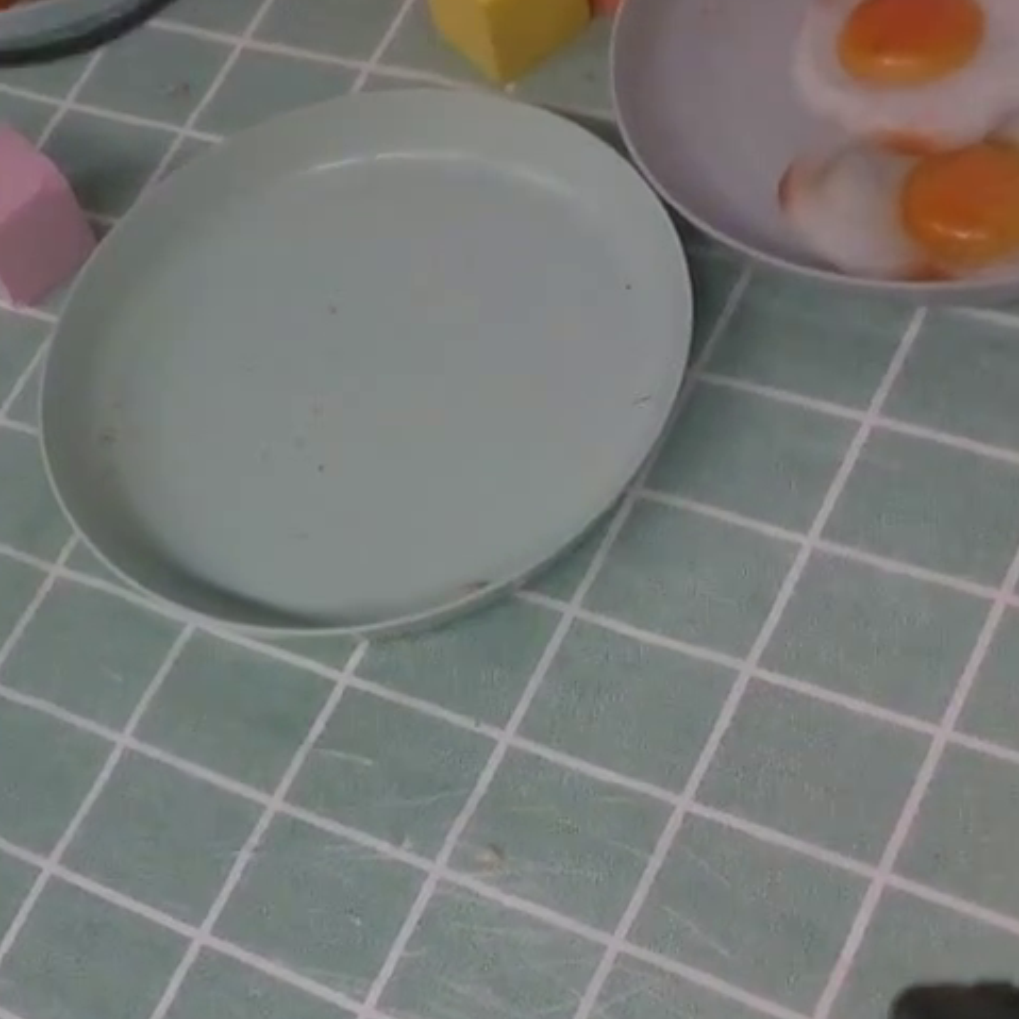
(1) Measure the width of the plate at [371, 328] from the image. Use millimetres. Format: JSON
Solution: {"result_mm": 189}
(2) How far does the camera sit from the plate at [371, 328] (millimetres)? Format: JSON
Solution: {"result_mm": 570}
